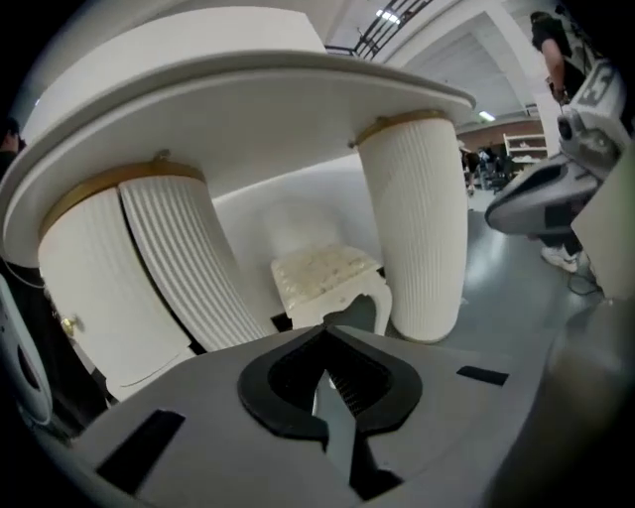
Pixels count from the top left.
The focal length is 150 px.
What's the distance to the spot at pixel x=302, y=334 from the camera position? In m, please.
Close to 0.095 meters.
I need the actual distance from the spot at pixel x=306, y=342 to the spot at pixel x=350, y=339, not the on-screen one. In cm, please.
Around 2.8 centimeters, point to point.
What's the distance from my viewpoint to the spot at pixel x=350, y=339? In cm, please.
The camera is 8.6 centimeters from the spot at pixel x=350, y=339.
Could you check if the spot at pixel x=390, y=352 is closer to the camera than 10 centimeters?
Yep
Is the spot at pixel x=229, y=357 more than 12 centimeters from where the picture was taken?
Nope
